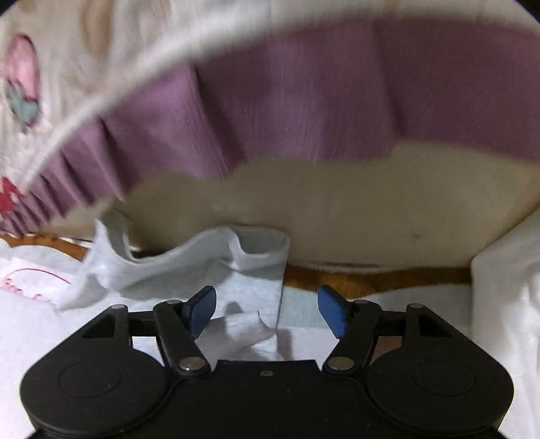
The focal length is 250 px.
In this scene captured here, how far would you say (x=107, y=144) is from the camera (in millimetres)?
107

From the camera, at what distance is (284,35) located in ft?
0.206

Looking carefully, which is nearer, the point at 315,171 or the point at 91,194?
the point at 315,171

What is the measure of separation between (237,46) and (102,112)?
3.10 inches

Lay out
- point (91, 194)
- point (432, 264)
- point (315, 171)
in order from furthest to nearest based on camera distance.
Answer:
point (432, 264)
point (91, 194)
point (315, 171)

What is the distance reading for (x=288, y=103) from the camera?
0.262 feet

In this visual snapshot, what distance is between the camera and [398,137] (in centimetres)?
7.7

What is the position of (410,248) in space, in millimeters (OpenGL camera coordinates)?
(106, -10, -162)

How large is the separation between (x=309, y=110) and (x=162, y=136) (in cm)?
6.6

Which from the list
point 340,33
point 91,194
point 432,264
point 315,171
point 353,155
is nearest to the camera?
point 340,33

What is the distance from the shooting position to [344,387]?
0.048 meters

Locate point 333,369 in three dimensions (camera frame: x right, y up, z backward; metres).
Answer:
(0.017, -0.033, -0.054)

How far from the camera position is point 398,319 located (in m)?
0.081

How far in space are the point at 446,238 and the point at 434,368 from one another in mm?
136

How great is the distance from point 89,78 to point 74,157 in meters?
0.058

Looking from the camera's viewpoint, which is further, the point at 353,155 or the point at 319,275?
the point at 319,275

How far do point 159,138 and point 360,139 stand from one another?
8.6 cm

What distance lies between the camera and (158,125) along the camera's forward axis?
3.83 inches

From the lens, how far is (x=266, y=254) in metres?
0.172

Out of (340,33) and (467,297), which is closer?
(340,33)

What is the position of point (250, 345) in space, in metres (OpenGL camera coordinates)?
(-0.010, -0.076, -0.162)

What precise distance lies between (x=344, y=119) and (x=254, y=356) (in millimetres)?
153

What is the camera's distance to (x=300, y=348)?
0.548 feet
